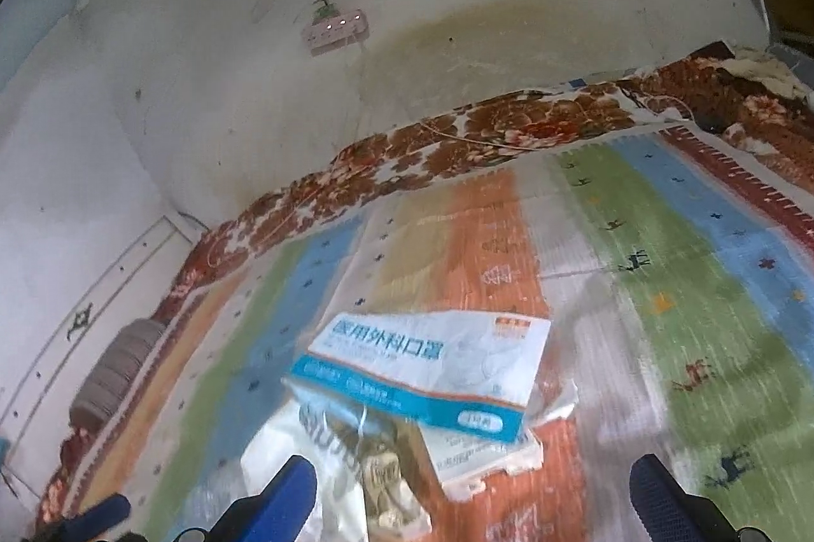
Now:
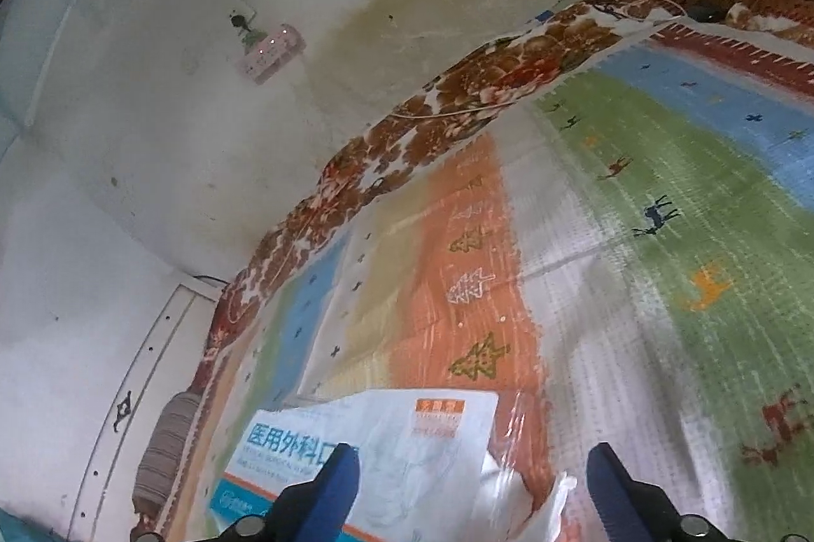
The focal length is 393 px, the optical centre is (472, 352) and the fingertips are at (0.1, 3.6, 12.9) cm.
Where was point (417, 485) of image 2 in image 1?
[496, 363]
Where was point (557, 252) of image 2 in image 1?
[567, 267]
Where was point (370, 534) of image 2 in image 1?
[453, 393]
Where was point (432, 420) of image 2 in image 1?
[507, 329]
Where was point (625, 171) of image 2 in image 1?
[620, 228]
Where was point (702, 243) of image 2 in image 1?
[662, 281]
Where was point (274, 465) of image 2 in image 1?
[361, 350]
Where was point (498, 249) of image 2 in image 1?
[522, 256]
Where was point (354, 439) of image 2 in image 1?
[440, 339]
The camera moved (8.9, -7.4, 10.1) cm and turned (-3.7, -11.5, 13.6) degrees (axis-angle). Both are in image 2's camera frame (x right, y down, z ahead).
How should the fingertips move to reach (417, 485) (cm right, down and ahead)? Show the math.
Match in image 1: (496, 363)
Lens distortion: small
With the camera's turn undone = (496, 363) rotated by (3.7, 11.5, -13.6) degrees = (576, 322)
Disparity in y = 322 - 485 = -163 px
Pixels from centre = 322 - 352 = -30 px
Depth = (focal length * move down - pixels from centre * move ahead) / disparity = (393 * (-7.4) - (-30) * 10.1) / (-163) = (-2908.2 - (-303)) / (-163) = -2605.2 / (-163) = 16.0 cm
Right of the camera ≈ -2.3 cm
Down from the camera ≈ 5.7 cm
From the fingertips = (right, down, depth) - fingertips = (-2.3, 5.7, 16.0) - (0.1, 3.6, 12.9) = (-2.4, 2.1, 3.1) cm
Is that point where the fingertips would close? no
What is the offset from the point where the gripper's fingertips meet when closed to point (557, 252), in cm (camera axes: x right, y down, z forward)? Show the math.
Match in image 1: (567, 267)
Lens distortion: small
With the camera's turn undone = (567, 267) rotated by (3.7, 11.5, -13.6) degrees = (629, 202)
Disparity in x = 629 - 557 = 72 px
Pixels from centre = 629 - 472 = 157 px
Depth = (focal length * move right - pixels from centre * move ahead) / disparity = (393 * 8.9 - 157 * 10.1) / 72 = (3497.7 - 1585.7) / 72 = 1912 / 72 = 26.6 cm
Right of the camera ≈ 6.0 cm
Down from the camera ≈ -7.0 cm
From the fingertips = (right, down, depth) - fingertips = (6.0, -7.0, 26.6) - (0.1, 3.6, 12.9) = (5.9, -10.6, 13.7) cm
Is that point where the fingertips would close? no
